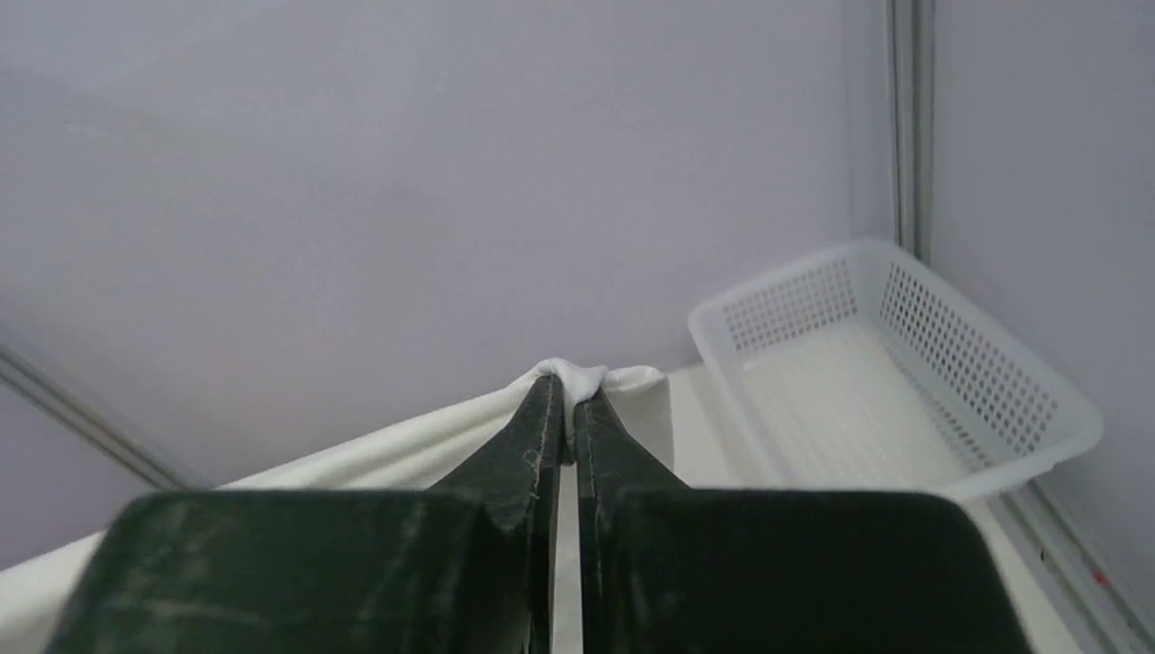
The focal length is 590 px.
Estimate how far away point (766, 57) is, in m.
0.59
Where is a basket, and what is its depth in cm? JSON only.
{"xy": [888, 394], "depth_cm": 67.6}
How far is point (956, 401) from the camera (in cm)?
62.6
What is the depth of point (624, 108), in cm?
62.5
